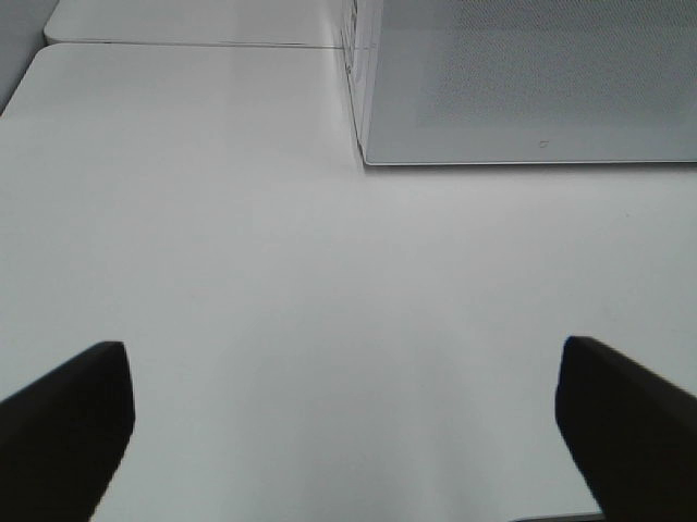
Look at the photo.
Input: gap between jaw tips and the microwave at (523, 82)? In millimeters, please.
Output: Around 425 mm.
